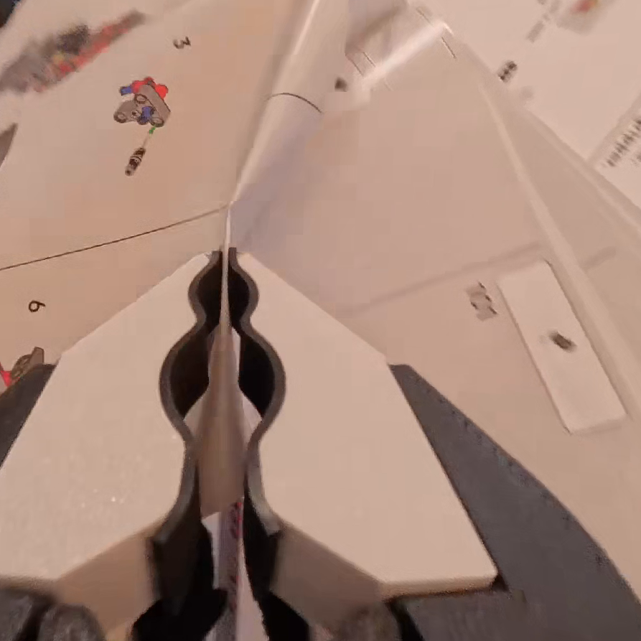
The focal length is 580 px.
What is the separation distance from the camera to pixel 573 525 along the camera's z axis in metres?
0.076

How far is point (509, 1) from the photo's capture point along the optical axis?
24.2 cm

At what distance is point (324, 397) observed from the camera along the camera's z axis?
0.090 m

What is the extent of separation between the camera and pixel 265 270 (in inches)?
4.75

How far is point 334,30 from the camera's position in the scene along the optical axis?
0.633 ft

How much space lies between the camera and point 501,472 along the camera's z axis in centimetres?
8.2

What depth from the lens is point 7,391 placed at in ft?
0.268

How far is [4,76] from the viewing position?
32.9 centimetres
